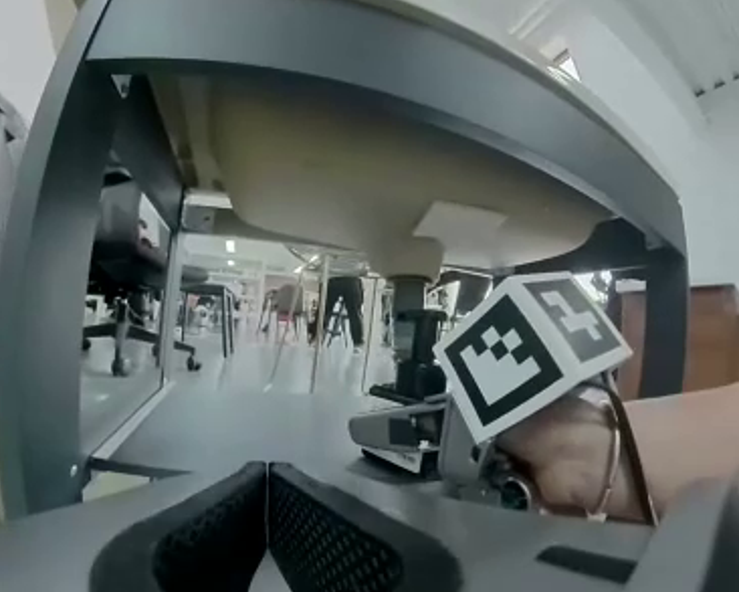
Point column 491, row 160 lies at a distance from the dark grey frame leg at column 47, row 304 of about 0.31 m.
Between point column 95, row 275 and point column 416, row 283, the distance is 1.14 m.
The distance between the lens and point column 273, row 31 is 0.14 m.
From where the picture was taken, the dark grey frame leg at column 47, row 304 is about 0.09 m away.
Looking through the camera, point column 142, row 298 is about 1.00 m away.
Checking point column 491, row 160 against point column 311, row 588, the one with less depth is point column 311, row 588.
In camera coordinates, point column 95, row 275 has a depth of 0.83 m.
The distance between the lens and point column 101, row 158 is 0.13 m.
